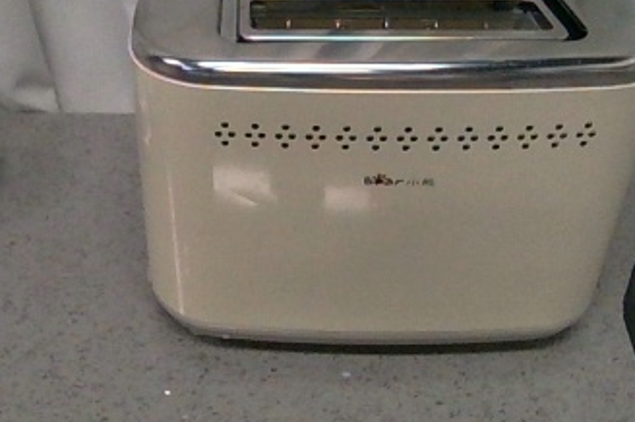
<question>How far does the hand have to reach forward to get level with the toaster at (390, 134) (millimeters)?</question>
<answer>roughly 210 mm</answer>
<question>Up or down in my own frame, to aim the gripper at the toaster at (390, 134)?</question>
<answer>down</answer>
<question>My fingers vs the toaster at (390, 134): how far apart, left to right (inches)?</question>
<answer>2.4 in to the right</answer>
